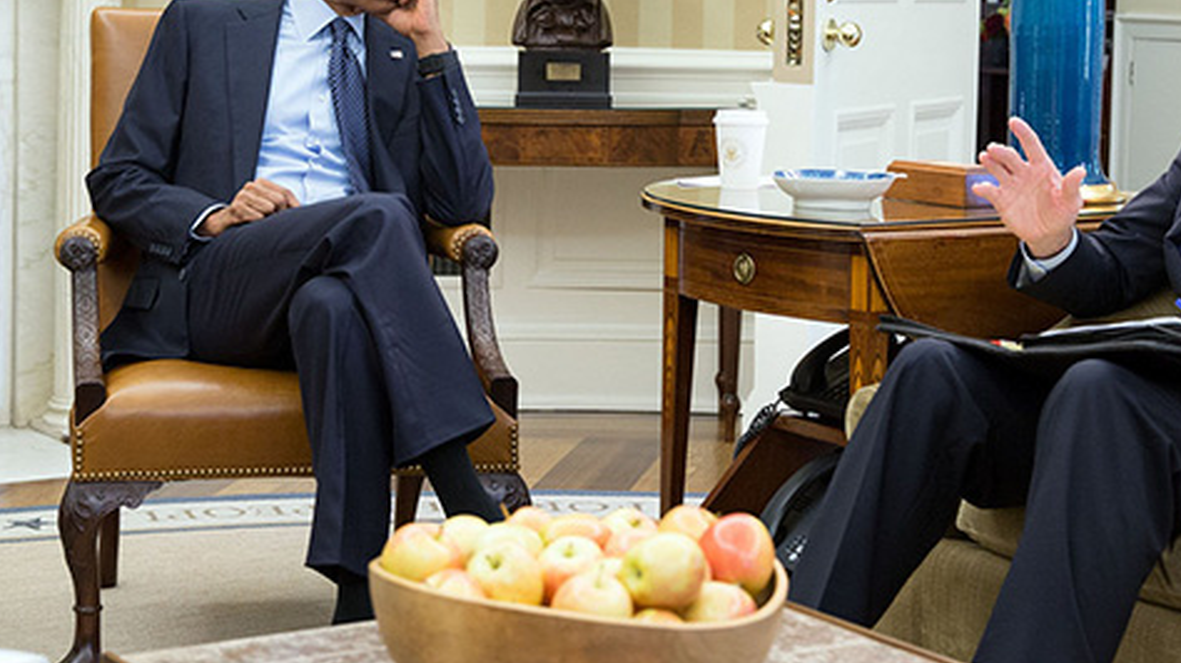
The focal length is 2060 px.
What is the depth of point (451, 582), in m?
1.65
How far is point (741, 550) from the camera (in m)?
1.69
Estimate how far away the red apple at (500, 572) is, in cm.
163.5
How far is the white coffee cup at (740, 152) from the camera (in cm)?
342.2
